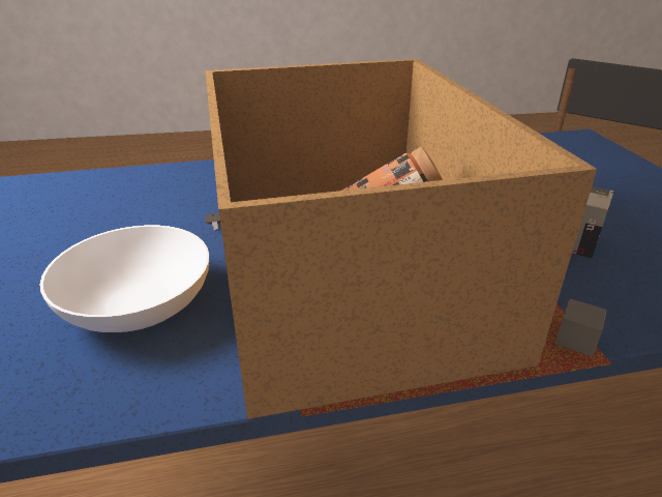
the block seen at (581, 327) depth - 20.9 inches.
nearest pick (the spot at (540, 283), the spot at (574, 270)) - The spot at (540, 283).
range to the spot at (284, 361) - 17.6 inches.
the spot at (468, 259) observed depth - 17.0 inches.
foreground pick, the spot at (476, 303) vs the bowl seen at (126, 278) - The spot at (476, 303).
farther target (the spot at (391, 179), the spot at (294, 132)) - The spot at (294, 132).
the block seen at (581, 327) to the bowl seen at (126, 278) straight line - 21.1 inches.
